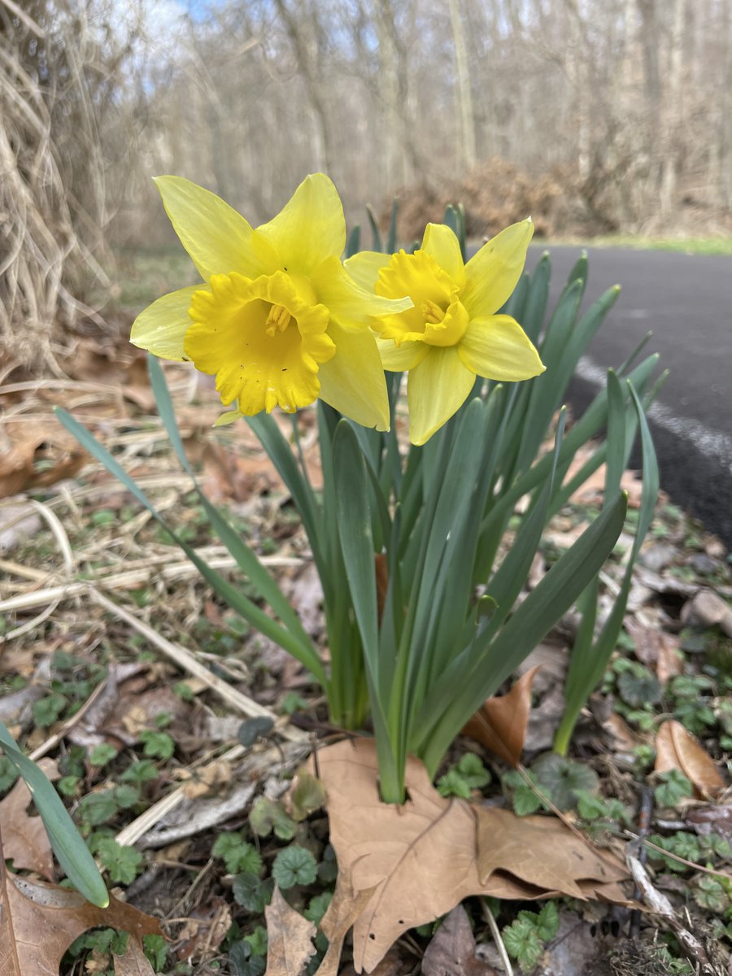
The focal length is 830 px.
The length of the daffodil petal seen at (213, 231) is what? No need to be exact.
approx. 0.04 meters
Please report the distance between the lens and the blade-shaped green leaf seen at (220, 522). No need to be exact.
approx. 0.37 meters
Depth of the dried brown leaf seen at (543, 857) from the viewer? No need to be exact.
approx. 0.32 meters
